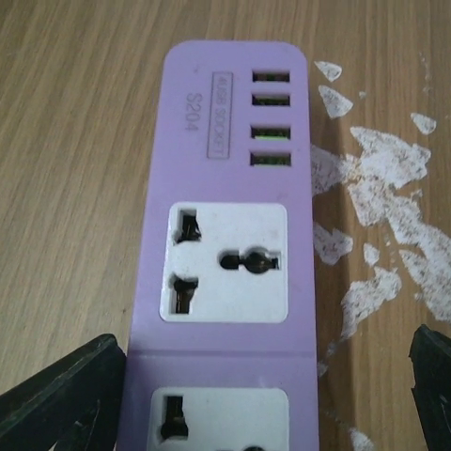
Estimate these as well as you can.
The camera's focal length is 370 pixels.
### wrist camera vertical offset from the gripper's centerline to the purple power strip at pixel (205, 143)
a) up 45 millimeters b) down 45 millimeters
a)

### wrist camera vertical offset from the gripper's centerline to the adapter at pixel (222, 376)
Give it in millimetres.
Down 1 millimeter

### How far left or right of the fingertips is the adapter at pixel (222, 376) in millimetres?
Left 12 millimeters

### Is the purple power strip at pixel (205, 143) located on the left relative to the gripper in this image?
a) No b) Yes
b)

